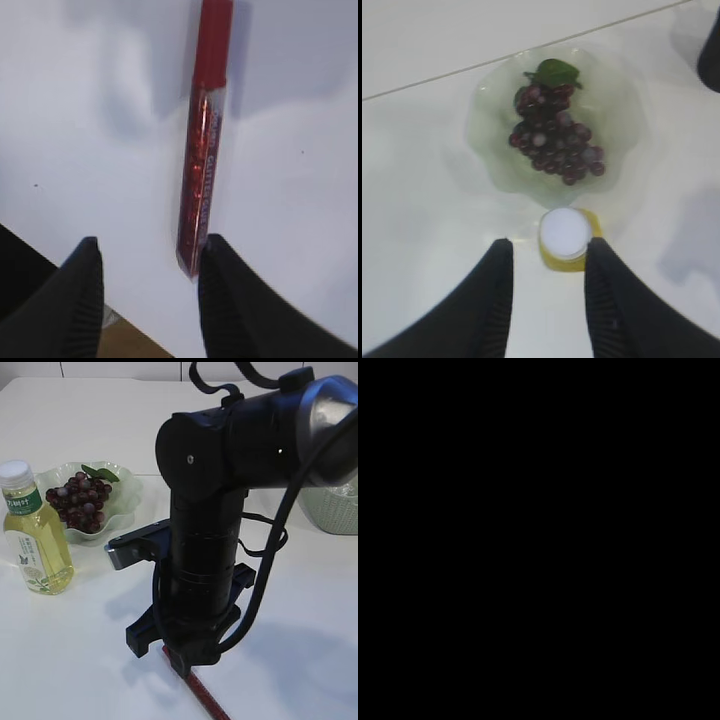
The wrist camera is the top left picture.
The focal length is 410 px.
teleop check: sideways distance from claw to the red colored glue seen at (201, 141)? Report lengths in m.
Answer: right 0.024 metres
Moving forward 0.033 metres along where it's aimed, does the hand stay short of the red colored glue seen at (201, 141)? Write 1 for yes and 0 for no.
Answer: 1
